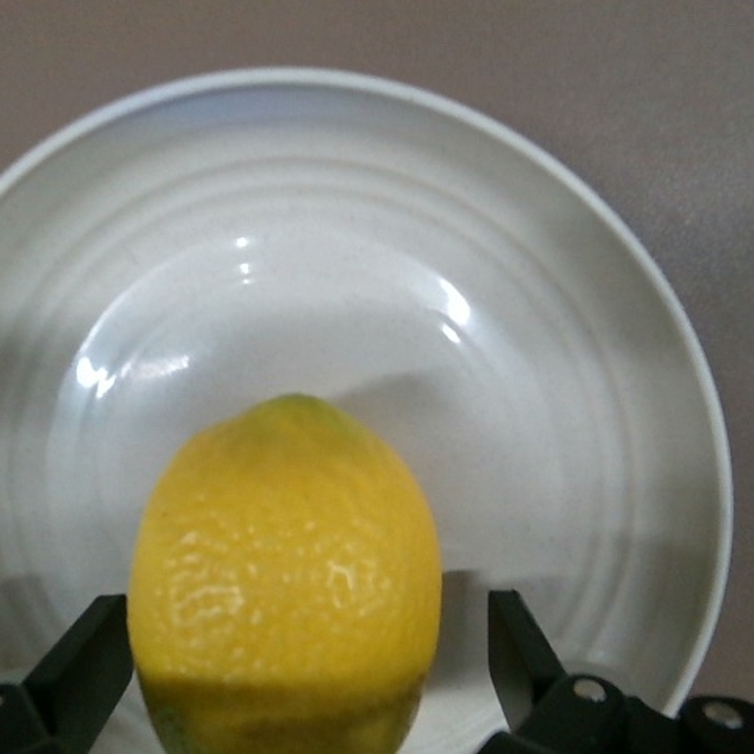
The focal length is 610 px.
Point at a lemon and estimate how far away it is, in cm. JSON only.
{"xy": [286, 596], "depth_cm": 9.8}
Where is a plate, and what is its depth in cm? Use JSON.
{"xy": [226, 242], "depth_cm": 14.7}
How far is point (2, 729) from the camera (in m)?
0.096
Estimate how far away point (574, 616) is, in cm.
14.7
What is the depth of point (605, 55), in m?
0.142
